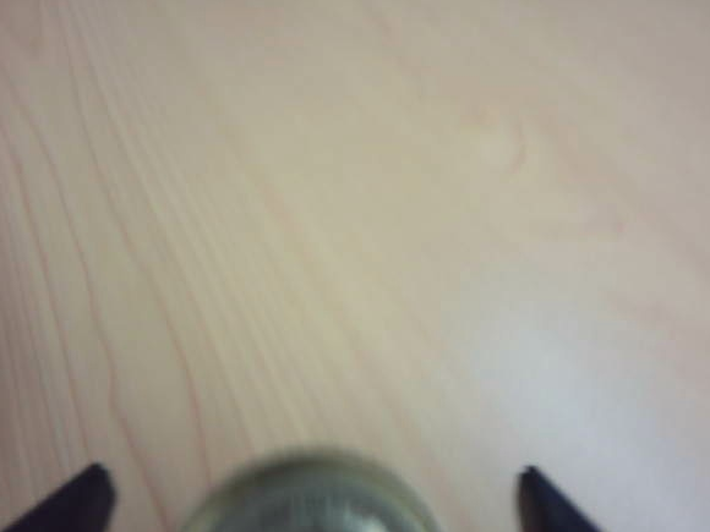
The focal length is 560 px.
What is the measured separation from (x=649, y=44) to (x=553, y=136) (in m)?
0.116

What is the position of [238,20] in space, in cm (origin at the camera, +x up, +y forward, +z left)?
(16.8, 38.5, 8.0)

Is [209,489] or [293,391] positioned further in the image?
[293,391]

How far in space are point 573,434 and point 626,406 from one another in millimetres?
23

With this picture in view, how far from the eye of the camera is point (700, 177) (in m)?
0.262

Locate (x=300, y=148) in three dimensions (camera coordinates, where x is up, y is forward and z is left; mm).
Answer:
(61, 292, 28)

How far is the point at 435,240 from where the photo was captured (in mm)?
246

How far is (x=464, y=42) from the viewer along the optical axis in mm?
353

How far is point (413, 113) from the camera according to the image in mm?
307

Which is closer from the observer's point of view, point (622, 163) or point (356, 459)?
point (356, 459)

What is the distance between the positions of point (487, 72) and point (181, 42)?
0.198 m

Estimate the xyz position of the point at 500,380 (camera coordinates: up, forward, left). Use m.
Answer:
(-0.042, 0.200, -0.053)

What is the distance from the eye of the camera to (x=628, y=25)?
356 mm

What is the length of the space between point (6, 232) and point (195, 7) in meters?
0.221

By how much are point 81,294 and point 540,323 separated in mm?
187

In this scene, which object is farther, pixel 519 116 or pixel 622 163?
pixel 519 116

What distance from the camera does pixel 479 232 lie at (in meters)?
0.248

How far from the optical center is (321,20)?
379mm

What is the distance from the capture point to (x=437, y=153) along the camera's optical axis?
0.284 metres

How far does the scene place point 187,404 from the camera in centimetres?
20.1

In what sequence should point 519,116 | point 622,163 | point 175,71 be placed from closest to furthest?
point 622,163
point 519,116
point 175,71

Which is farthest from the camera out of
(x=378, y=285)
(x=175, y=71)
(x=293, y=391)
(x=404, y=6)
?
(x=404, y=6)
